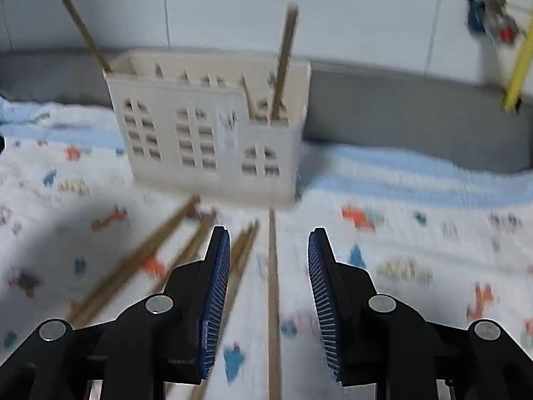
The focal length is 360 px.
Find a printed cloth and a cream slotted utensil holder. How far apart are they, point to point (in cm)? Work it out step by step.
Printed cloth: at (440, 246), depth ≈ 32.6 cm
Cream slotted utensil holder: at (208, 132), depth ≈ 32.4 cm
Offset in the image plane ≈ 25.9 cm
Depth offset = 32.6 - 32.4 = 0.2 cm
Straight-line distance = √(offset in the image plane² + depth offset²) = √(25.9² + 0.2²) = 25.9 cm
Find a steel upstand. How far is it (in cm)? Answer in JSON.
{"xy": [411, 114], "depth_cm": 41.2}
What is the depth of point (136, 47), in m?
0.461
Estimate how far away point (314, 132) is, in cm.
45.2
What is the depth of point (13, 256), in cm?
30.0
